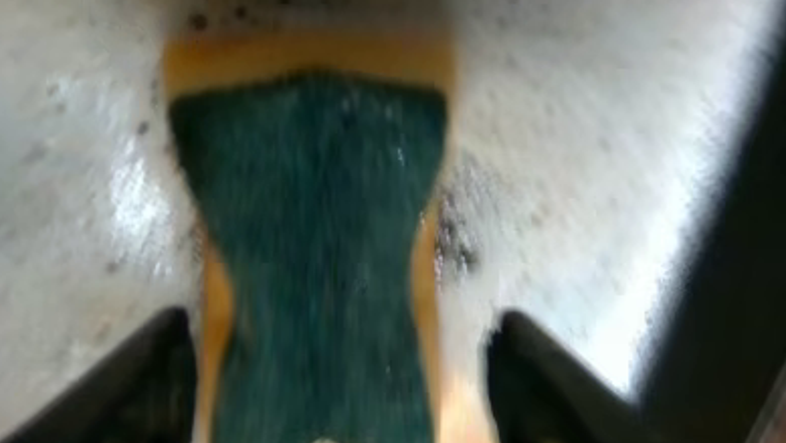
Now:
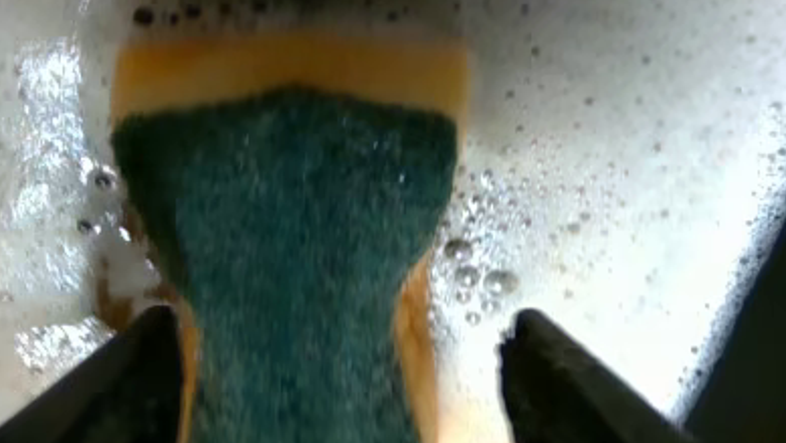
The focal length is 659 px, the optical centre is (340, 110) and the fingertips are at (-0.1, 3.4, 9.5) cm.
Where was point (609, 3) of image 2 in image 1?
[563, 19]
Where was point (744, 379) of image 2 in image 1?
[697, 342]
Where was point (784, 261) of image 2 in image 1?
[720, 237]
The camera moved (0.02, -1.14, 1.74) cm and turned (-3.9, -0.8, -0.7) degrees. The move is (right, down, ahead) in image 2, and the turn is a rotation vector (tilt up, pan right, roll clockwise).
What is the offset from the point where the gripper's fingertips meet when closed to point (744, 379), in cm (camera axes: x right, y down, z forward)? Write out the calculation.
Match in image 1: (697, 342)
Lens distortion: small
With the camera's turn undone = (697, 342) rotated by (3.9, 0.8, 0.7) degrees = (699, 299)
Disparity in y = 299 - 379 = -80 px
Pixels from centre = 299 - 110 = 189 px
Depth = (focal length * move down - pixels from centre * move ahead) / disparity = (659 * (-1.14) - 189 * 1.74) / (-80) = (-751.26 - 328.86) / (-80) = -1080.12 / (-80) = 13.5 cm
Right of the camera: about 8.4 cm
Down from the camera: about 5.6 cm
Offset = (right, down, depth) - fingertips = (8.4, 5.6, 13.5) - (-0.1, 3.4, 9.5) = (8.5, 2.2, 4.0) cm
Between the fingers? no
